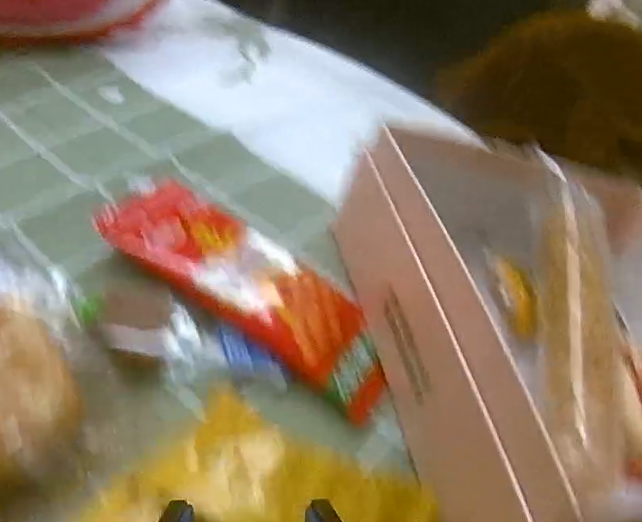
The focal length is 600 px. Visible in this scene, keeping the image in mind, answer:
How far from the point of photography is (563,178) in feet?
0.981

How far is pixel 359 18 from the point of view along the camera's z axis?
214.8 cm

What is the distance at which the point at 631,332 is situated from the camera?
347mm

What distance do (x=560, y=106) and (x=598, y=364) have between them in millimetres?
538

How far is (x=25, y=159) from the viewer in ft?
0.967

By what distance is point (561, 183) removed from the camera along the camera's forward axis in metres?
0.297

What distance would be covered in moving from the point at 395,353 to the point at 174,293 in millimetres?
95

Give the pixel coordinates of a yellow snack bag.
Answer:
(269,485)

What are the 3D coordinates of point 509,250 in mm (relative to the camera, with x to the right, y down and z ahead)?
(112, -9, 346)

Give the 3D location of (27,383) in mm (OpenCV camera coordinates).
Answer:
(-89, 35, 163)

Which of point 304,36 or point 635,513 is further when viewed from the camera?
point 304,36

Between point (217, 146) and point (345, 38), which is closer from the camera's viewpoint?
point (217, 146)

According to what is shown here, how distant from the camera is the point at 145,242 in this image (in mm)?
247

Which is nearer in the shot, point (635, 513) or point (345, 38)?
point (635, 513)

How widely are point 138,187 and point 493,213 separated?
19.0 centimetres

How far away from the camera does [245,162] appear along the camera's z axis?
13.47 inches

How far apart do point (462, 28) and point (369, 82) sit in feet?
5.410

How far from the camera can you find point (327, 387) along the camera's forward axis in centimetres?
23.0

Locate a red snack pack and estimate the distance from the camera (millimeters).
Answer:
[247,293], 245 millimeters
